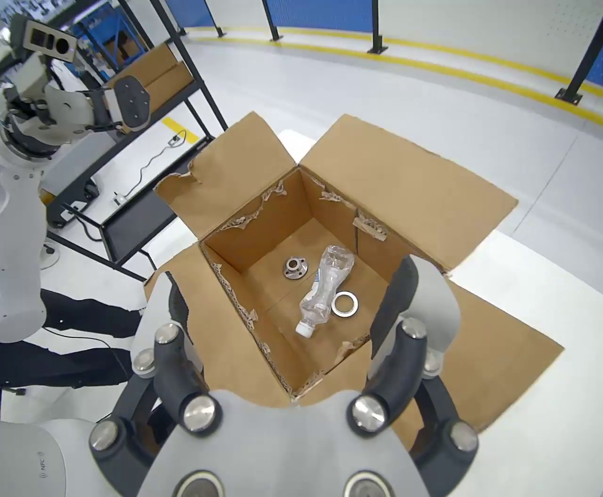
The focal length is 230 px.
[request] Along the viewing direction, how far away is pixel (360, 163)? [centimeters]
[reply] 35.9 cm.
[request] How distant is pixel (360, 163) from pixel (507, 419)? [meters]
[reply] 0.435 m.
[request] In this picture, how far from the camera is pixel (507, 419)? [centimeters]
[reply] 30.0 cm.
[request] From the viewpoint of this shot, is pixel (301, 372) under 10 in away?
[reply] Nope.
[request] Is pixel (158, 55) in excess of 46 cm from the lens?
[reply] Yep.
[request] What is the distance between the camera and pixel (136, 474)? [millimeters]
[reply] 54 mm.
